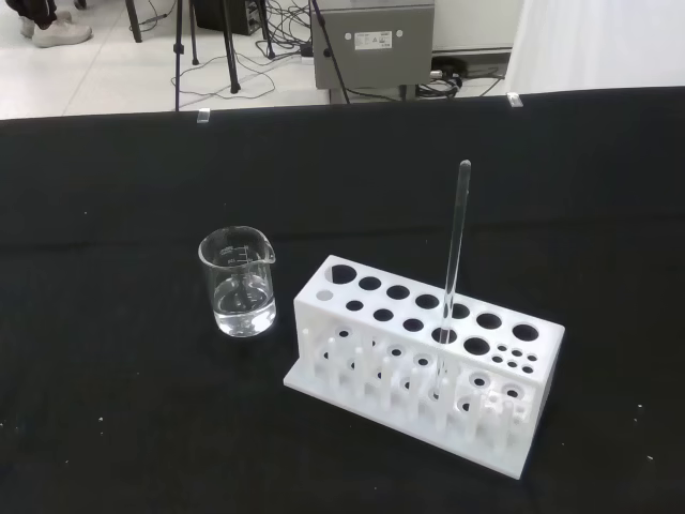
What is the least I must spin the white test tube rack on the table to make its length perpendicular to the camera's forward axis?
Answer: about 29 degrees
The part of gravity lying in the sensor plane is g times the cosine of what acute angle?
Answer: about 40 degrees
